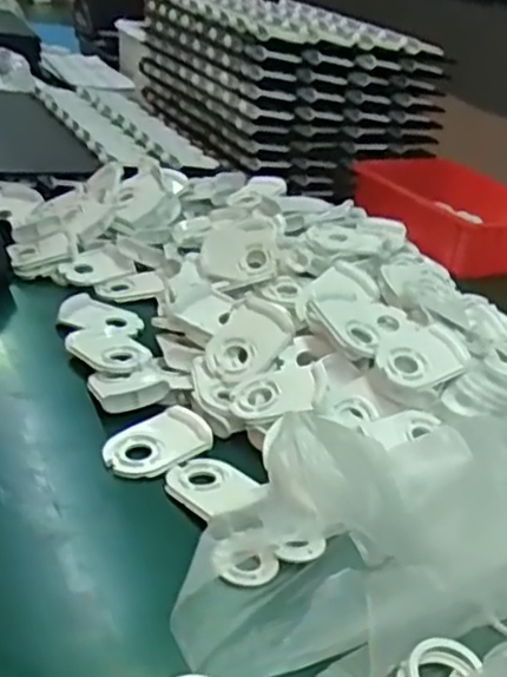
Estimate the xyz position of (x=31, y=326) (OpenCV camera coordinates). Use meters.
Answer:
(-0.228, -0.011, 0.829)

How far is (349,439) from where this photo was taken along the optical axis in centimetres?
50.3

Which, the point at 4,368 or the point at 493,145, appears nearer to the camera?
the point at 4,368

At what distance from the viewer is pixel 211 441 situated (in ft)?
2.098

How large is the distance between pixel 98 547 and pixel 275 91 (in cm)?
88.3

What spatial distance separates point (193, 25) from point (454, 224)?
57.7cm

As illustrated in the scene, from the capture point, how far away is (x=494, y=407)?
25.07 inches

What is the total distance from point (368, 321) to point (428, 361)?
8.9 centimetres

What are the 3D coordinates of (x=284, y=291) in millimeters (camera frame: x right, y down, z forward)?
(33, -47, 798)

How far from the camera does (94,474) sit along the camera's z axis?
23.71 inches

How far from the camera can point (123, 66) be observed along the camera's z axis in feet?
6.887

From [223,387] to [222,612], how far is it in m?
0.253

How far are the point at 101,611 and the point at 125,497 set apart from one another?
0.401 ft

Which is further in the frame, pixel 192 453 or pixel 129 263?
pixel 129 263

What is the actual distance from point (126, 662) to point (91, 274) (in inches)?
22.01

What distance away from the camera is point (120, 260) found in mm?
933

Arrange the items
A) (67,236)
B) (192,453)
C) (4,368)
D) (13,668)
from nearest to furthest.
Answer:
(13,668)
(192,453)
(4,368)
(67,236)

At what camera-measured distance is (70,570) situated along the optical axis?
1.649 ft

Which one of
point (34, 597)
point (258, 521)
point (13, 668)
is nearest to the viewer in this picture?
point (13, 668)

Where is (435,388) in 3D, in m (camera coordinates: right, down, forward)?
(0.156, 0.043, 0.653)

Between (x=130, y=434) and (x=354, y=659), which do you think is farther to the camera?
(x=130, y=434)

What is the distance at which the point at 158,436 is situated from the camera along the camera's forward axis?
2.100 ft

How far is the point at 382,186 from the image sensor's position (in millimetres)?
1226
